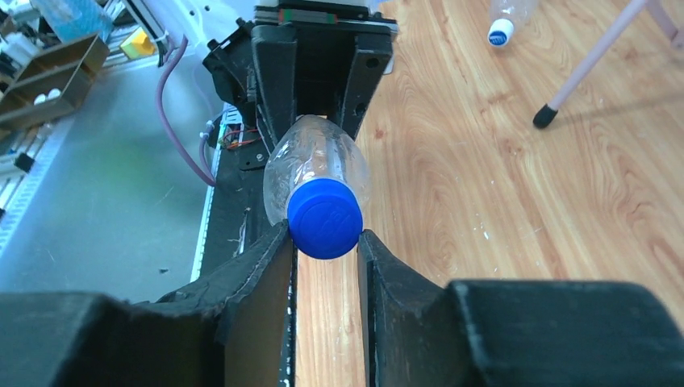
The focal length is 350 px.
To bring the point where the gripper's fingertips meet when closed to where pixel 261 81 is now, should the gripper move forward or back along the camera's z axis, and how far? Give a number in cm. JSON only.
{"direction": "forward", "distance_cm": 3.9}

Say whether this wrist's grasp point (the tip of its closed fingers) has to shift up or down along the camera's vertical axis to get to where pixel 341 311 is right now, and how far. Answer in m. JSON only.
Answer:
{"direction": "down", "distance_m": 0.107}

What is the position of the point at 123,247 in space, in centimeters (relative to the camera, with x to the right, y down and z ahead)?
(-29.5, 7.6, 47.2)

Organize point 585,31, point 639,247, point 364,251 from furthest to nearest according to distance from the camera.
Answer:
1. point 585,31
2. point 639,247
3. point 364,251

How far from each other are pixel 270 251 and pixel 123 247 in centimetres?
45.3

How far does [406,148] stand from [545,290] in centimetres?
43.6

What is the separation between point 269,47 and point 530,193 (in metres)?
0.334

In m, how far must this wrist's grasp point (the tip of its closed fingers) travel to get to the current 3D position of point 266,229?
0.299

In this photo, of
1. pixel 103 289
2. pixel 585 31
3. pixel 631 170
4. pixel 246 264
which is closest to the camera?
pixel 246 264

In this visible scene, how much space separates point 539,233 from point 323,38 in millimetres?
304

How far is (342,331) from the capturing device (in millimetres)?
348

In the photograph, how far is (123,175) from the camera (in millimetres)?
558

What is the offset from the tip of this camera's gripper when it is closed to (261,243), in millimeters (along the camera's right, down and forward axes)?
(-21, 0, -28)

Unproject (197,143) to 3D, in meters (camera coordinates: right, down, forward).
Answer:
(-0.229, -0.078, 0.558)

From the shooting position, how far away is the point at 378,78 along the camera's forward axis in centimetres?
19.8

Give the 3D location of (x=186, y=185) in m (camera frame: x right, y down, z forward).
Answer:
(-0.225, -0.010, 0.512)

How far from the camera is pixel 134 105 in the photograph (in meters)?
0.664

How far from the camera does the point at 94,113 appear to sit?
682 millimetres

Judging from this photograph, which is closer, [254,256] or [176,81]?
[254,256]

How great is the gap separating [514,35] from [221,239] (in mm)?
527

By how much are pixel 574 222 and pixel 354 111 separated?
0.285 meters

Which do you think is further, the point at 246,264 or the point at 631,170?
the point at 631,170

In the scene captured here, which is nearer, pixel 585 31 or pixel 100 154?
pixel 585 31

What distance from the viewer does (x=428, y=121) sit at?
0.475 meters

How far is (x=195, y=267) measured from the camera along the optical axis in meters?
0.428

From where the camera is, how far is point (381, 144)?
1.547ft

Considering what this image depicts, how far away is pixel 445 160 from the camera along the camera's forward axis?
434mm
